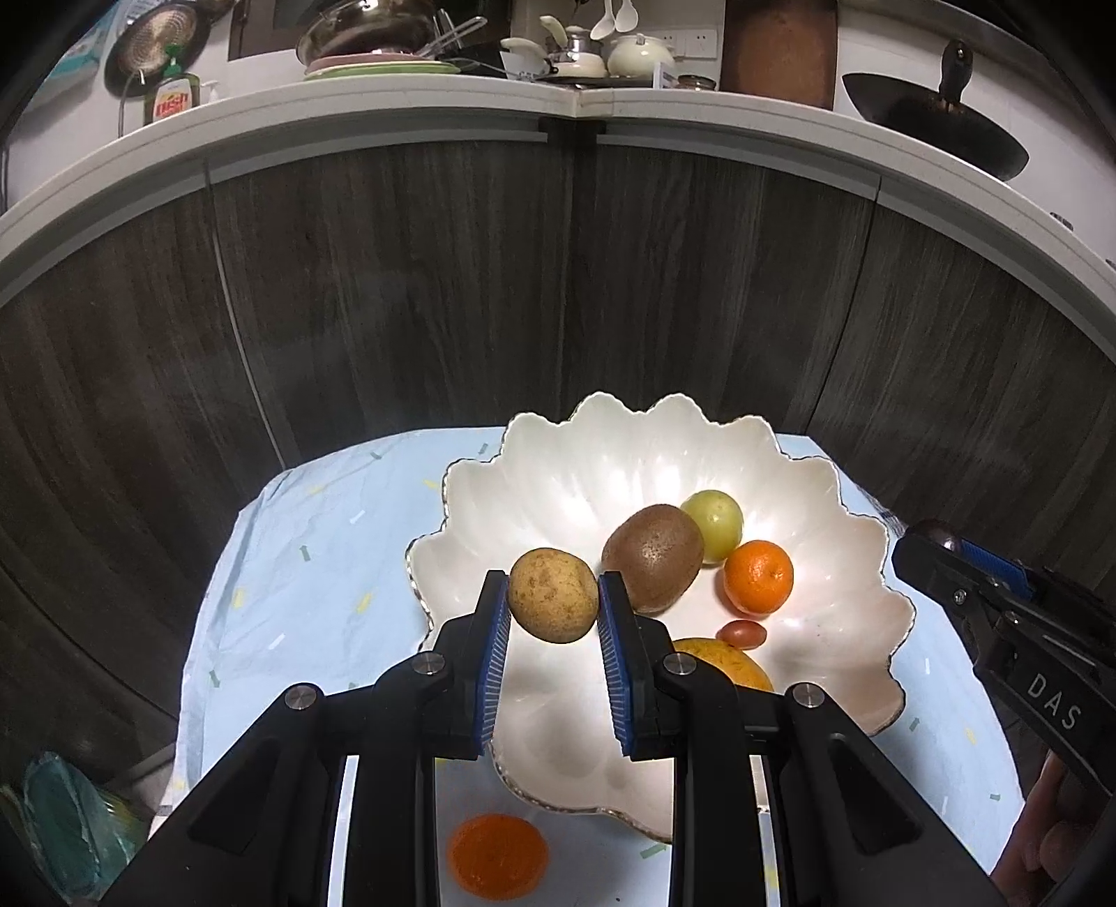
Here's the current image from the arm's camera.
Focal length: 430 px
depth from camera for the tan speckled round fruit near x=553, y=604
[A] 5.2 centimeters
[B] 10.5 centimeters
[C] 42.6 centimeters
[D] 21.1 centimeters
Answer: B
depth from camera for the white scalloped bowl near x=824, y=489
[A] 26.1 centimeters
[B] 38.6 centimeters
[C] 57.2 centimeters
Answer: A
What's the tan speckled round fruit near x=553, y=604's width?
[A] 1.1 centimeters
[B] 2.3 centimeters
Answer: B
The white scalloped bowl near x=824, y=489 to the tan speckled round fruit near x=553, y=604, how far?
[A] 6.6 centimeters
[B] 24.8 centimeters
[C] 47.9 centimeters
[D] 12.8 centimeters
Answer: B
